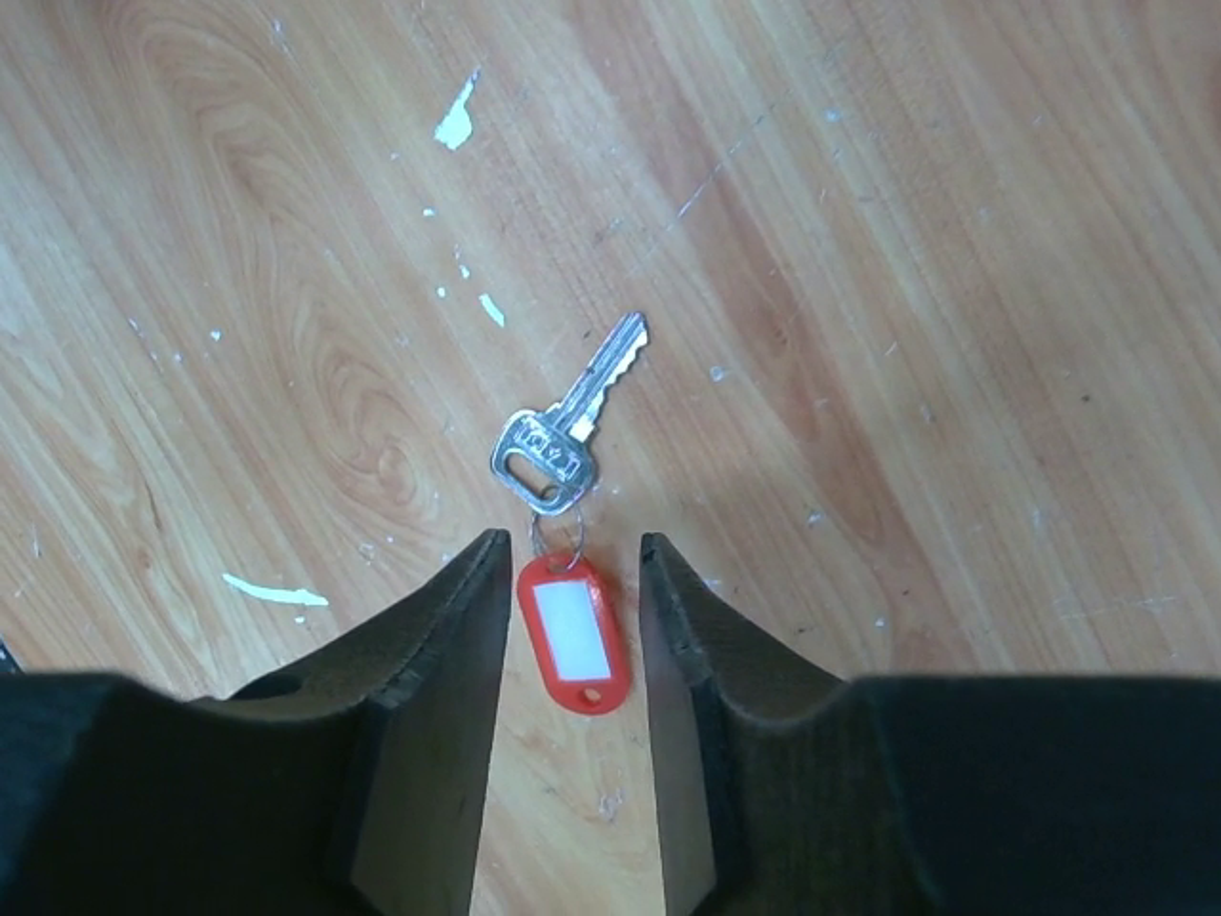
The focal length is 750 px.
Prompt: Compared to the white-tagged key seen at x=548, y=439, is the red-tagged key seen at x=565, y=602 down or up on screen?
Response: Down.

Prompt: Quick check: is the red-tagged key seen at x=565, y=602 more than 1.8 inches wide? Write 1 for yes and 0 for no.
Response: 0

